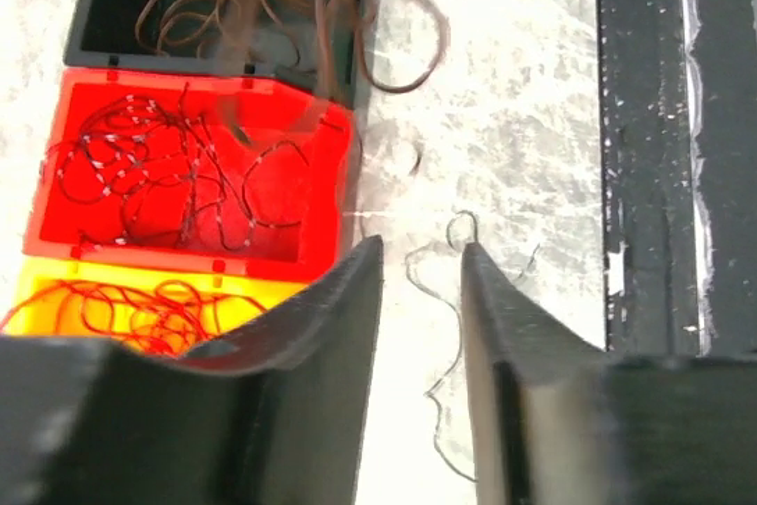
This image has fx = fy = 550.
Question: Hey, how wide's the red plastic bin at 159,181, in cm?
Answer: 11.9 cm

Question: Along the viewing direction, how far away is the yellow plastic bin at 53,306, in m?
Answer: 0.331 m

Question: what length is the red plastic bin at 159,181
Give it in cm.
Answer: 18.2 cm

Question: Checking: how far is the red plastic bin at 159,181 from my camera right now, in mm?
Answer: 403 mm

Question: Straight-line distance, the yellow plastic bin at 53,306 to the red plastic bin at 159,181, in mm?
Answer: 110 mm

